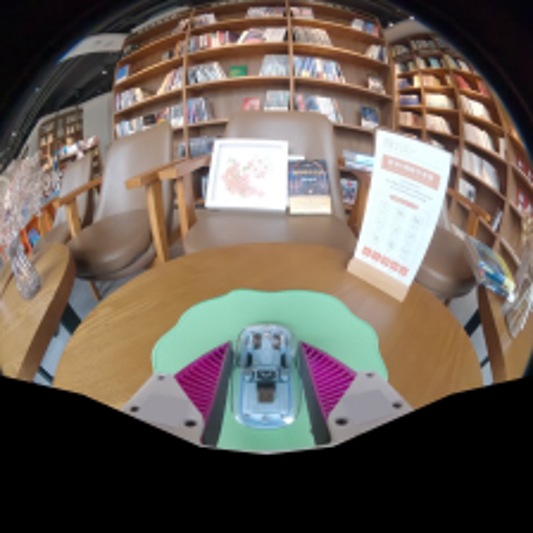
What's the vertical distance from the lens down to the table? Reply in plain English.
It's 7.9 inches up.
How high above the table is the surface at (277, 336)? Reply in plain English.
It's 0.8 inches up.
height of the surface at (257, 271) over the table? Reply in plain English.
It's 0.0 inches up.
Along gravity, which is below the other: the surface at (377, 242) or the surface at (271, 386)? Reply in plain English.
It's the surface at (271, 386).
